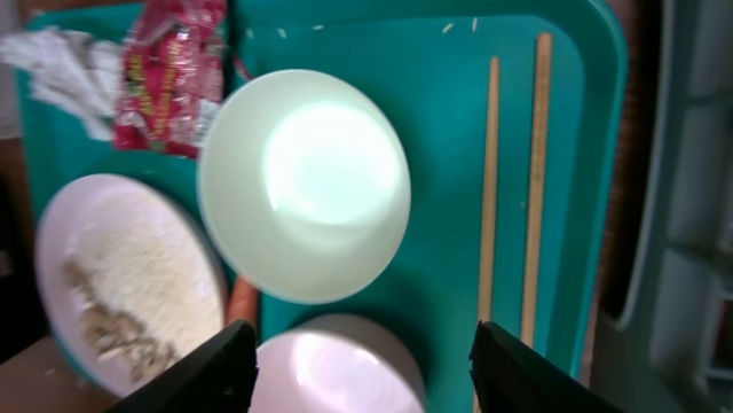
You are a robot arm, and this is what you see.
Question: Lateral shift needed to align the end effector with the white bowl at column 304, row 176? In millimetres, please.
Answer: left: 38 millimetres

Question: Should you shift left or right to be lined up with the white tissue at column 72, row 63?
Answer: left

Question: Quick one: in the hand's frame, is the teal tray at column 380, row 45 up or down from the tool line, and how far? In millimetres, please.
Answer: up: 66 millimetres

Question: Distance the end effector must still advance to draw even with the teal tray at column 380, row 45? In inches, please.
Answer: 6 inches

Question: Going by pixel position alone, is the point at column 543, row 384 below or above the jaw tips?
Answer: below

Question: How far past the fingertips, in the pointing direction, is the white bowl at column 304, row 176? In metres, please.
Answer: 0.15 metres

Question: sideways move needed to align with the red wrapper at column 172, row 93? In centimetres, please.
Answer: left: 12 centimetres

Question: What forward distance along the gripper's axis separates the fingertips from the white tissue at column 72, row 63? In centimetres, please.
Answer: 18 centimetres

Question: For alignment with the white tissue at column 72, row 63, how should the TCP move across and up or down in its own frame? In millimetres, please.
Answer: left: 187 millimetres, up: 56 millimetres

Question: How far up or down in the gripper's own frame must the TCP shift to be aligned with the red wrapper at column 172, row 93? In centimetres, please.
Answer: up: 4 centimetres

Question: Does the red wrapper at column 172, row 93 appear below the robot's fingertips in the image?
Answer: no

